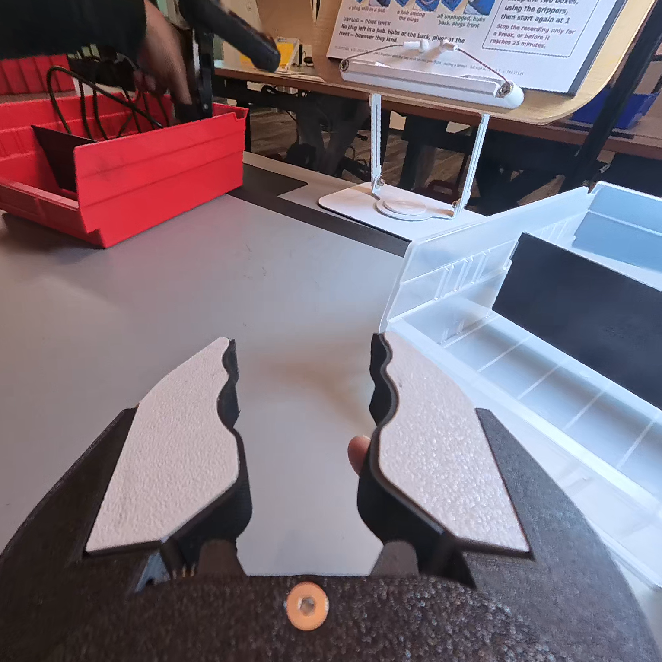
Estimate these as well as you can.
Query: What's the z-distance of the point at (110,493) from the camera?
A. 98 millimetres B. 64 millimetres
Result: B. 64 millimetres
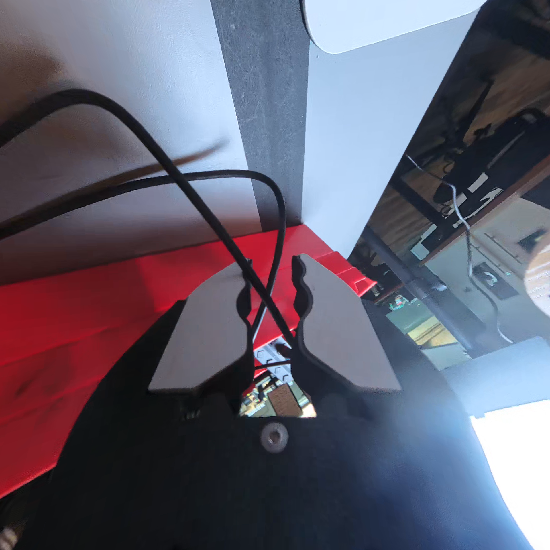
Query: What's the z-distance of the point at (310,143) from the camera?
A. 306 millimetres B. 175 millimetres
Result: B. 175 millimetres
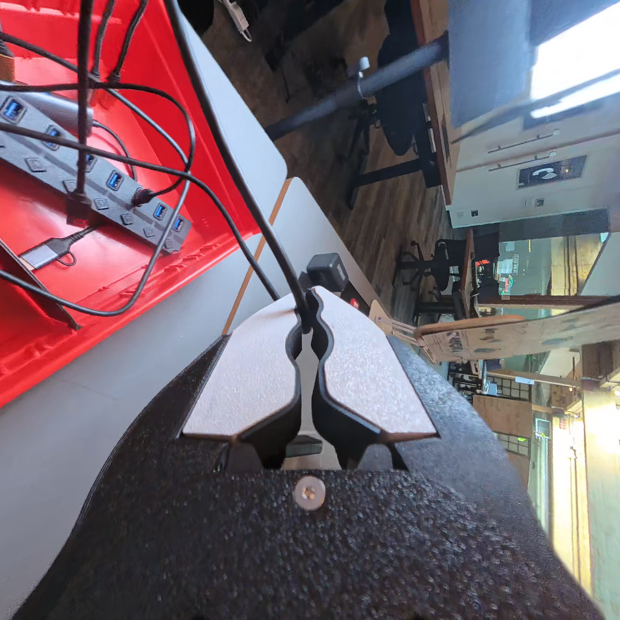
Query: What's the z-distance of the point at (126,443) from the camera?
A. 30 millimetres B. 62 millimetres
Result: B. 62 millimetres
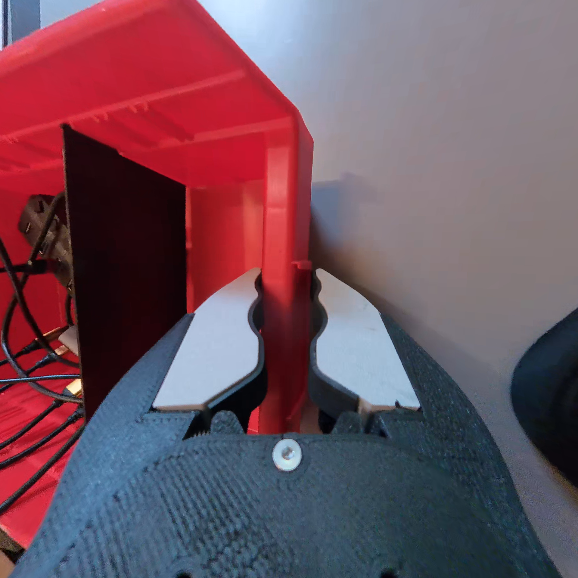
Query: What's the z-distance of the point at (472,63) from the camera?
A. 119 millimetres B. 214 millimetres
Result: A. 119 millimetres
